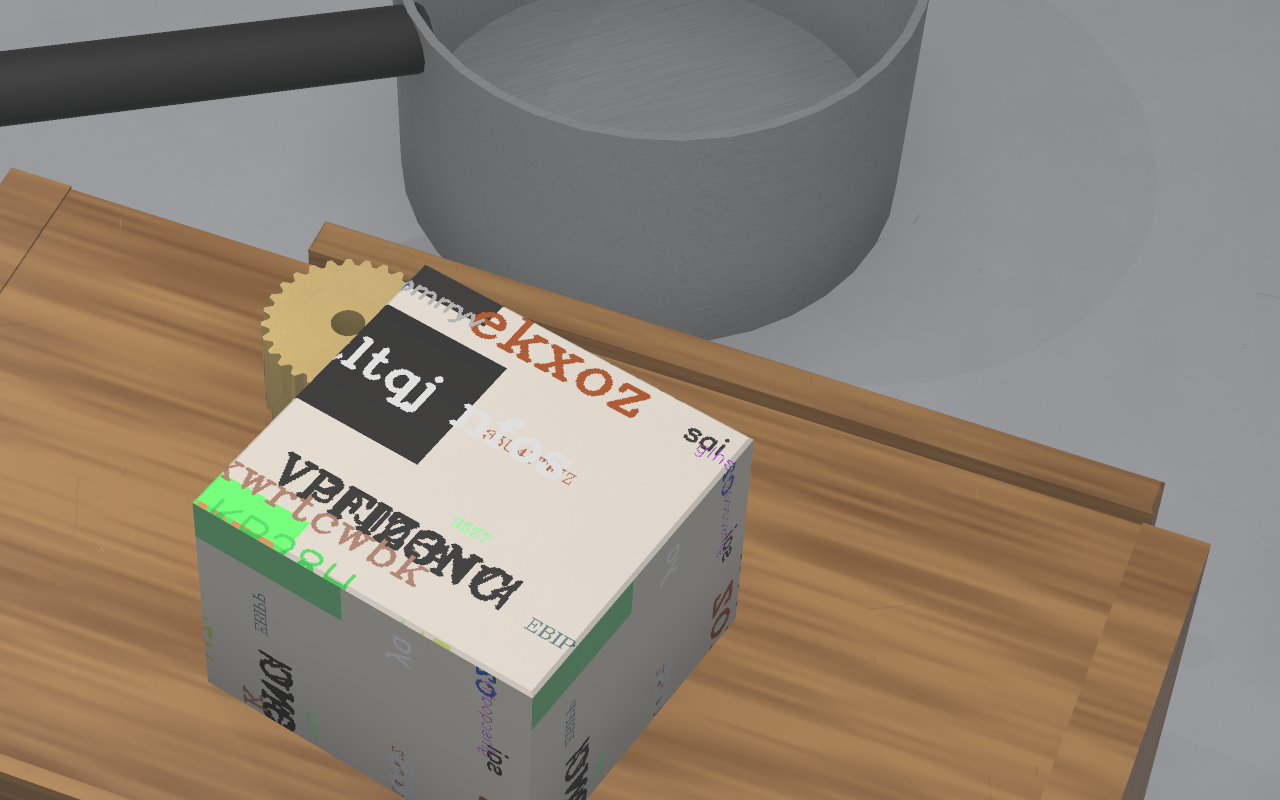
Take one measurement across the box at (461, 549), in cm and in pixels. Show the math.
Real size ≈ 10.7 cm
Endpoints: (262, 431), (683, 681)
Size in pixels = √((683 - 262)² + (681 - 431)²) = 490 px
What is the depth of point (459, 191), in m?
1.129
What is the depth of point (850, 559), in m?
0.794
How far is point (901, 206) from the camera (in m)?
1.188
